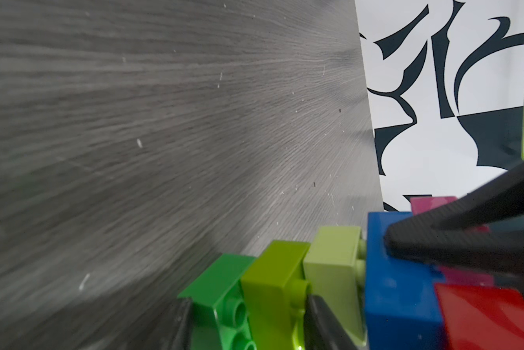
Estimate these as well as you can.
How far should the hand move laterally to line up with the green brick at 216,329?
Left by 0.7 centimeters.
